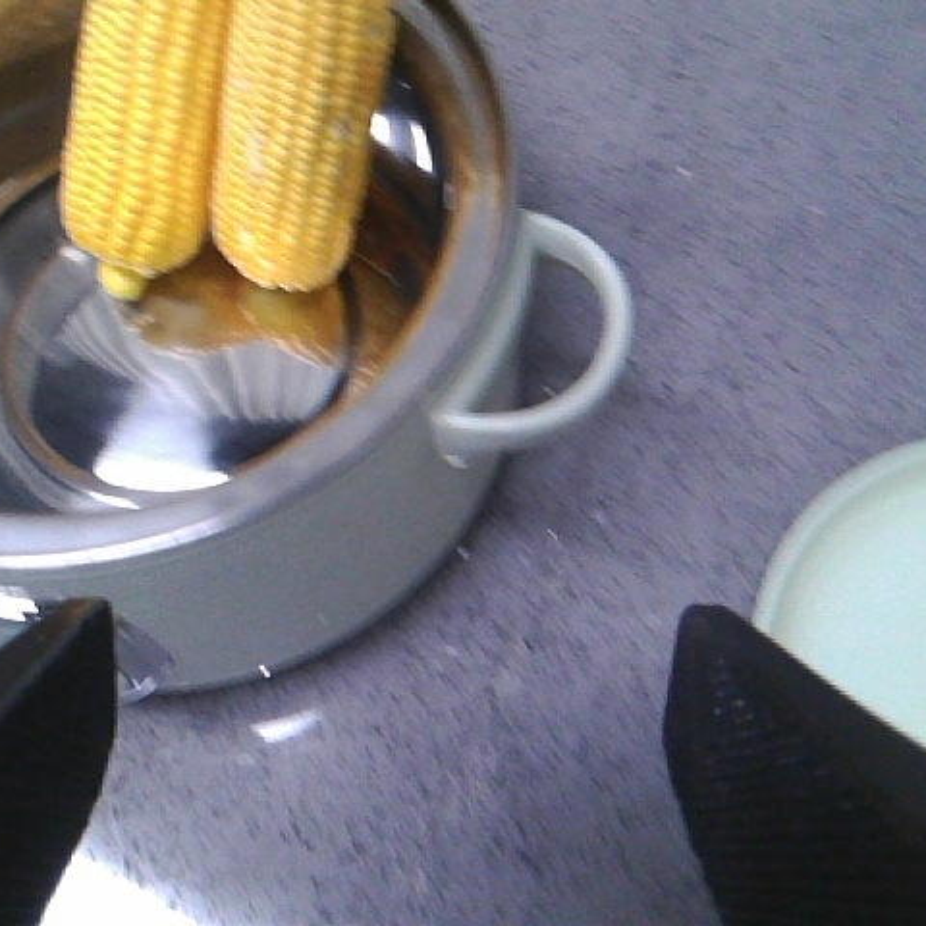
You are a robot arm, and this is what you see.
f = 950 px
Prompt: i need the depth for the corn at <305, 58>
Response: The z-distance from the camera to the corn at <305, 58> is 27.1 centimeters.

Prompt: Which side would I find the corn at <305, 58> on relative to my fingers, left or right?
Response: Compared with the jaws, the corn at <305, 58> is off to the left.

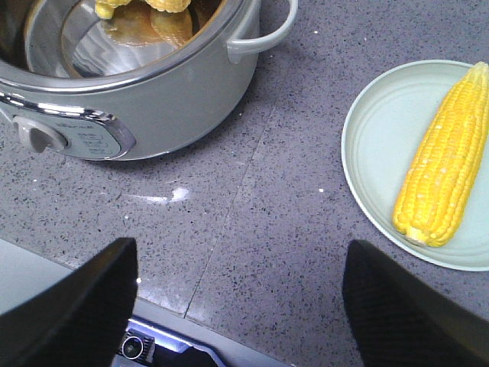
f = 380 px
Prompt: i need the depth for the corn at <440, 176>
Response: The z-distance from the camera to the corn at <440, 176> is 30.9 centimeters.

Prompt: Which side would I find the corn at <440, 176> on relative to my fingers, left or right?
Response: Compared with the jaws, the corn at <440, 176> is off to the right.

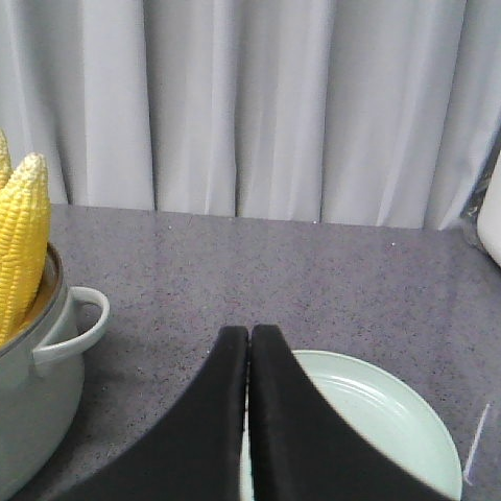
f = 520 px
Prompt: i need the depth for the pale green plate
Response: The z-distance from the camera to the pale green plate is 45.1 centimeters.

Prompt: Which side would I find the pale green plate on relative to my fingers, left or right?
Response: Compared with the jaws, the pale green plate is off to the right.

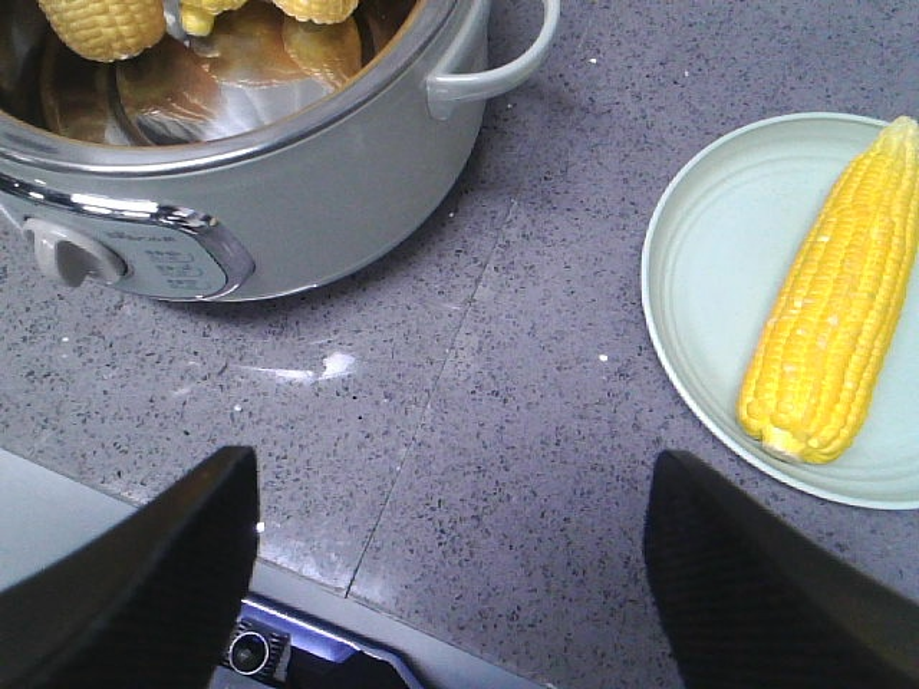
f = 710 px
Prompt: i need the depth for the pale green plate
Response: The z-distance from the camera to the pale green plate is 37.1 centimeters.

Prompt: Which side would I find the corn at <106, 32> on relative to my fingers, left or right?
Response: Compared with the jaws, the corn at <106, 32> is off to the left.

